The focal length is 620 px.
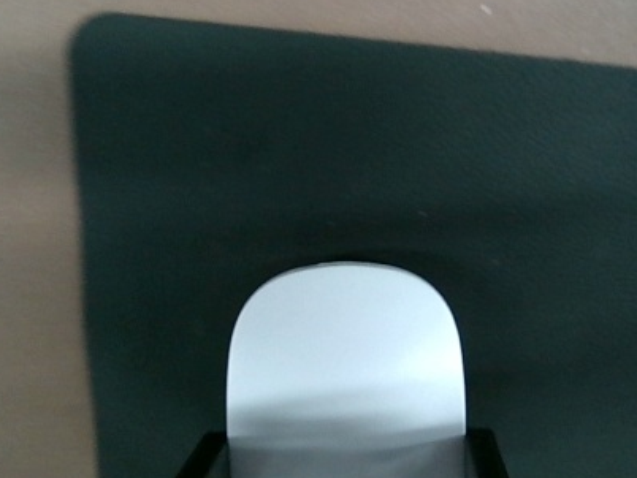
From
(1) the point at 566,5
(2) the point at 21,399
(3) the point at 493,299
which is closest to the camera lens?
(1) the point at 566,5

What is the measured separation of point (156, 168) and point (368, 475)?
0.09 metres

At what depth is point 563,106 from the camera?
144mm

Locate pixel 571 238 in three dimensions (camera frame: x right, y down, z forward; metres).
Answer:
(0.066, 0.000, 0.155)

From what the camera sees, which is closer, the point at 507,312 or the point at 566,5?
the point at 566,5

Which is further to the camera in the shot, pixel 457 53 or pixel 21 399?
pixel 21 399

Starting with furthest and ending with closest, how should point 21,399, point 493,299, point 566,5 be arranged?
point 21,399
point 493,299
point 566,5

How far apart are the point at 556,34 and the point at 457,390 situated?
8.9 centimetres

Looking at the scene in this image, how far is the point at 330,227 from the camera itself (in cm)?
15.9

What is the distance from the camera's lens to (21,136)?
159 mm

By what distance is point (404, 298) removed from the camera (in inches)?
5.87

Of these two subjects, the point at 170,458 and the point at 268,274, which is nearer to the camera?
the point at 268,274

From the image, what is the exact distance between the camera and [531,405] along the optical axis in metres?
0.17

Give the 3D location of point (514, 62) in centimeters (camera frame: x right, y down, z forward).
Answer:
(4.7, -4.2, 14.1)

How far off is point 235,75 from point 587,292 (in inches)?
4.21

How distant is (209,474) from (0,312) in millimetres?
78

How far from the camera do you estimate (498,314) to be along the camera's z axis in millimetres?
163

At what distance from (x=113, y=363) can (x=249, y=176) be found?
0.07 metres

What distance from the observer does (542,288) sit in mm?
160

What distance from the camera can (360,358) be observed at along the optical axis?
151mm

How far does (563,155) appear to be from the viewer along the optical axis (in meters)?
0.15

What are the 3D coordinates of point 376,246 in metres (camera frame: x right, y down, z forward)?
(0.015, 0.002, 0.160)

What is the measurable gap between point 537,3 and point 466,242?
0.199 ft
